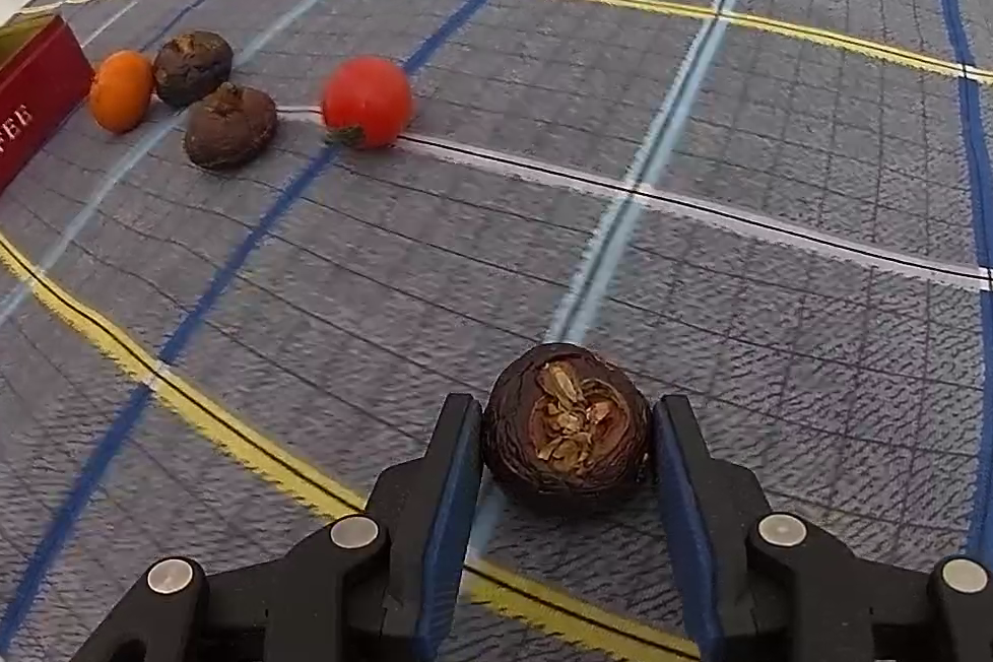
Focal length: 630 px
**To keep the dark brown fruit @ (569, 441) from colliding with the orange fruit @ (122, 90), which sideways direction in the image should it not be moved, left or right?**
left

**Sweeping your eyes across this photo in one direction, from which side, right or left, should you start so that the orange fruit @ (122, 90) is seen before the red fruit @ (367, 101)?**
left

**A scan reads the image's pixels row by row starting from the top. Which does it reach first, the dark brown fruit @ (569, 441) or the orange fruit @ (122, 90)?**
the orange fruit

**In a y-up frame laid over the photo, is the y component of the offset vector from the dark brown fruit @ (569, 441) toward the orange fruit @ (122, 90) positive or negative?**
positive

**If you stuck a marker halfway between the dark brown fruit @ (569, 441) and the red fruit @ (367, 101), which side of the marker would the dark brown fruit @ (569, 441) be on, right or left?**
right

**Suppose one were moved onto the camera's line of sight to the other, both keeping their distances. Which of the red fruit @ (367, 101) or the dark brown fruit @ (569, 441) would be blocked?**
the red fruit

